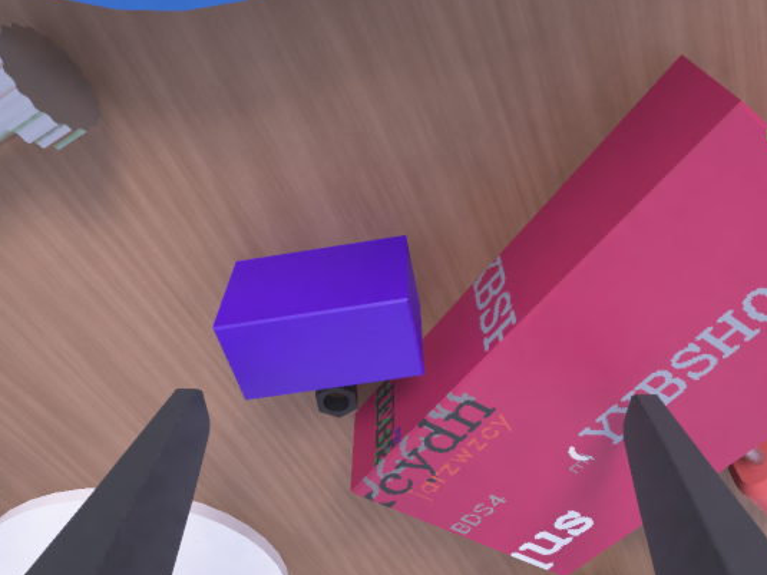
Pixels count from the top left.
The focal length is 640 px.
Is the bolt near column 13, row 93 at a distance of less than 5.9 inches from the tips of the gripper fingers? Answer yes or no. Yes.
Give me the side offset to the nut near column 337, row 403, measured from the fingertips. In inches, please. left: 0.8
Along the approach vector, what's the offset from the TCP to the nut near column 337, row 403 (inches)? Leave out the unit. 1.0
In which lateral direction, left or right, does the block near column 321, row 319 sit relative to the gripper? left
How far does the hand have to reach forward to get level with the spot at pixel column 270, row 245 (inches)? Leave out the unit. 1.1
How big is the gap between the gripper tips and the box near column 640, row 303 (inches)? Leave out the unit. 1.8
